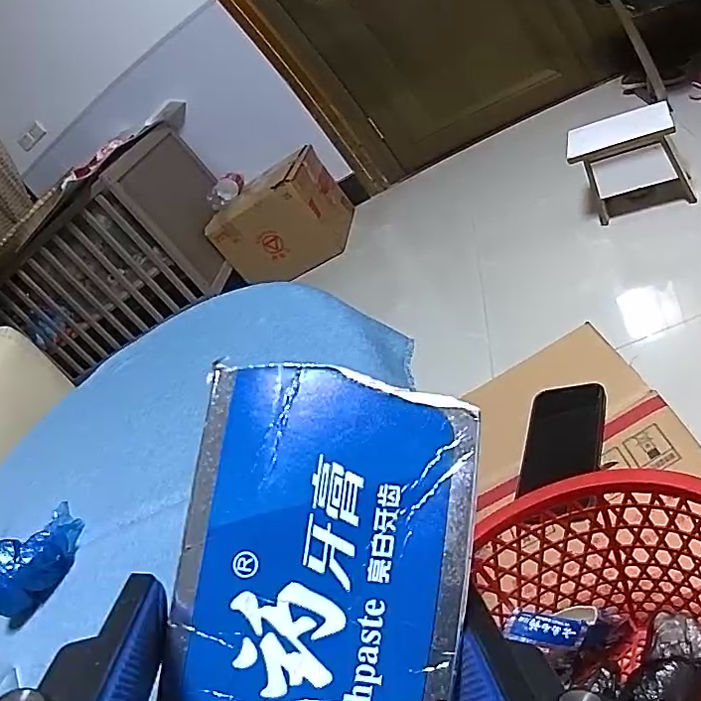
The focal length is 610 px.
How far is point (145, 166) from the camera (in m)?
2.195
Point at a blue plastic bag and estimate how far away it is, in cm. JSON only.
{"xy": [25, 569], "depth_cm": 50.1}
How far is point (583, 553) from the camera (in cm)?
33.4
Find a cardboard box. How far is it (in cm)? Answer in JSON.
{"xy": [284, 224], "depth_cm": 227.7}
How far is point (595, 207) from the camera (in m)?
1.463
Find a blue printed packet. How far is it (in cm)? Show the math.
Pixel: (323, 574)
Endpoints: (179, 570), (462, 616)
Size in pixels = √((462 - 179)² + (616 - 570)²) = 287 px
Actual size ≈ 5.2 cm
Distance from the camera = focal length · actual size / size in pixels = 610 · 5.2 / 287 = 11.1 cm
